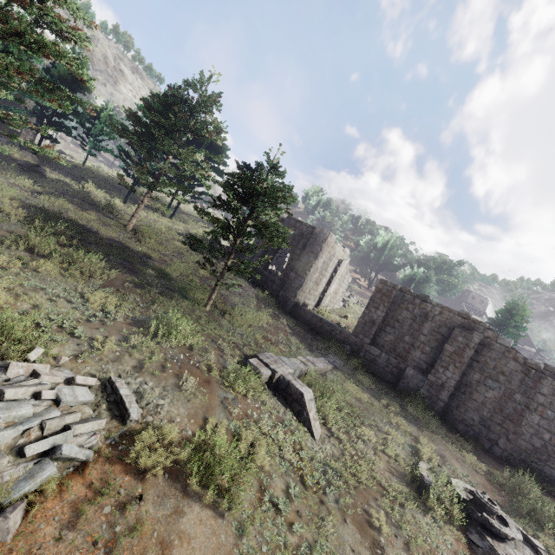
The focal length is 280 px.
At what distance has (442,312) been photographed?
54.5 feet

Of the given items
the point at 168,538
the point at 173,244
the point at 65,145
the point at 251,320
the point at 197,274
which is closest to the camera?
the point at 168,538

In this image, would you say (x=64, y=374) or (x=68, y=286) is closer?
(x=64, y=374)

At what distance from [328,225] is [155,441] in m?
71.9

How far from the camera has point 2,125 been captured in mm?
32500

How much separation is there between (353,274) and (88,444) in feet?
229

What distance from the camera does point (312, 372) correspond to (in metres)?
12.6

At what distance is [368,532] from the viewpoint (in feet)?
22.9

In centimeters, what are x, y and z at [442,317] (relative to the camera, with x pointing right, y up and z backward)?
(986, -241, -1656)

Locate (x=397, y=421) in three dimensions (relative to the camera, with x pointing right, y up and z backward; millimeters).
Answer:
(5627, -6764, -13000)

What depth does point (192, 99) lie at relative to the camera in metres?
16.3

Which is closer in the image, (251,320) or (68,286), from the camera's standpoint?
(68,286)

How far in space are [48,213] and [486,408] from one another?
2391cm

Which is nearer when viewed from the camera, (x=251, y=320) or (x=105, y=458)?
(x=105, y=458)

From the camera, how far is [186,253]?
19.4 m

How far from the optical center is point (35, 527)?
3.84m

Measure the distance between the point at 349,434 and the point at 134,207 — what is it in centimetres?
2477

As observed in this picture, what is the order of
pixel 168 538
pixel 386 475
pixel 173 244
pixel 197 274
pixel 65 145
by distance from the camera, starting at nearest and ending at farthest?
pixel 168 538, pixel 386 475, pixel 197 274, pixel 173 244, pixel 65 145

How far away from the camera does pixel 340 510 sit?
23.5 ft

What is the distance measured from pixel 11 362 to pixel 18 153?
2687cm

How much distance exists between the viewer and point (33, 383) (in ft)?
17.3

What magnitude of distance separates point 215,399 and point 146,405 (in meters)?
1.92

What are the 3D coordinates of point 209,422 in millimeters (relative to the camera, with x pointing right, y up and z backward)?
(-1707, -3642, -6957)
